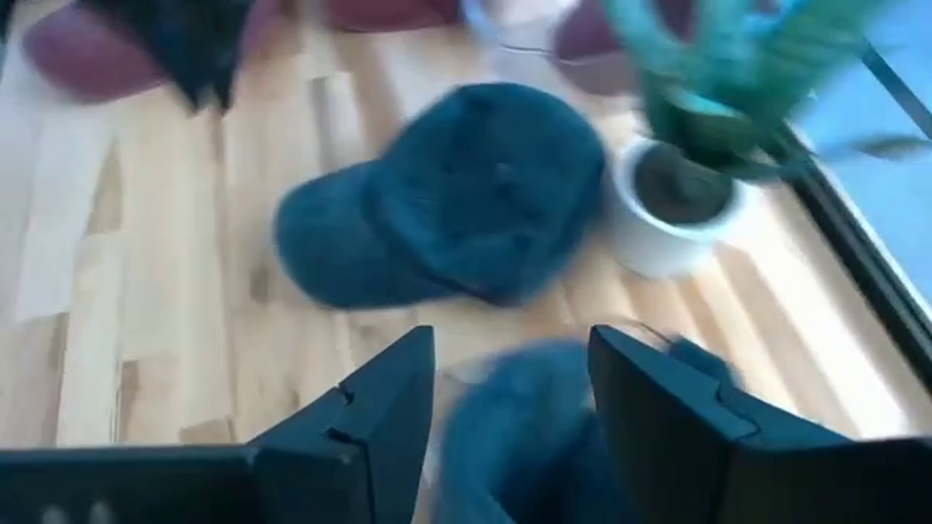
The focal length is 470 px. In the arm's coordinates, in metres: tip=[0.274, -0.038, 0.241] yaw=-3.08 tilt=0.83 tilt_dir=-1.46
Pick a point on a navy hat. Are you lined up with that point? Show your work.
Navy hat: pixel (452, 219)
Spot straight below the gripper: (508, 431)
Error right in the picture: about -0.038 m
Error up in the picture: about 0.166 m
Picture right, in the arm's axes = (cos(yaw), sin(yaw)) = (cos(-3.08), sin(-3.08)) = (-0.998, -0.062)
Picture up, in the arm's axes = (-sin(yaw), cos(yaw)) = (0.062, -0.998)
Move = error right * picture right + error up * picture up = -0.038 * (-0.998, -0.062) + 0.166 * (0.062, -0.998) = (0.048, -0.163) m
Target = tip + move = (0.274, -0.038) + (0.048, -0.163) = (0.322, -0.201) m
Length of the move = sqrt(0.048^2 + (-0.163)^2) = 0.170 m
Lined up (within 0.02 m)? 0.170 >= 0.02, so no
